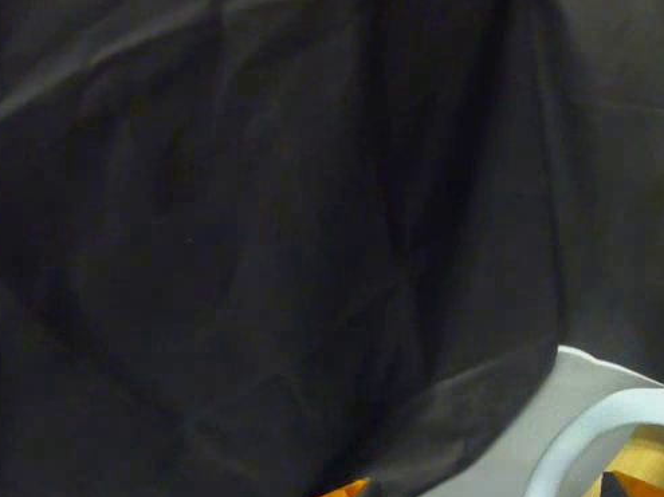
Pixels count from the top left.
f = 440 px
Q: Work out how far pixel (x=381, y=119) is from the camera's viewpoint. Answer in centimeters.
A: Looks like 44.2cm.
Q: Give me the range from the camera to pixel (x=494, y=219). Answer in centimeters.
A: It's 60.1cm away.
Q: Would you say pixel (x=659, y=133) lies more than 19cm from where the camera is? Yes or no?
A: Yes.
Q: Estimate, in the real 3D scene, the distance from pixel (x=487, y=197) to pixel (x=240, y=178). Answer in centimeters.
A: Estimated: 36.0cm.
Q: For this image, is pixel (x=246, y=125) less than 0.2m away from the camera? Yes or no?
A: No.
